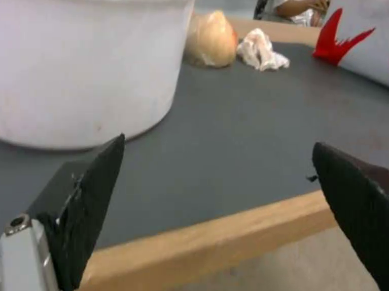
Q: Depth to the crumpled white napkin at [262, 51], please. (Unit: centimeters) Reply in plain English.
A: Along the camera's viewing axis, the crumpled white napkin at [262, 51] is 41.8 cm out.
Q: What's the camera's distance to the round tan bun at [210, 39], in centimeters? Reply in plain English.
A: The round tan bun at [210, 39] is at a depth of 35.1 cm.
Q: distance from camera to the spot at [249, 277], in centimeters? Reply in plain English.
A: From where the picture was taken, the spot at [249, 277] is about 100.9 cm away.
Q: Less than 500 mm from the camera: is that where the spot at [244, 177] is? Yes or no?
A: Yes.
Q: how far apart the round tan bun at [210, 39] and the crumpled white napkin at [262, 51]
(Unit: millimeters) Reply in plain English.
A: The estimated distance from the crumpled white napkin at [262, 51] to the round tan bun at [210, 39] is 114 mm.
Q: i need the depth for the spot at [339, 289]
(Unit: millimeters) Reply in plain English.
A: The camera is separated from the spot at [339, 289] by 1025 mm.
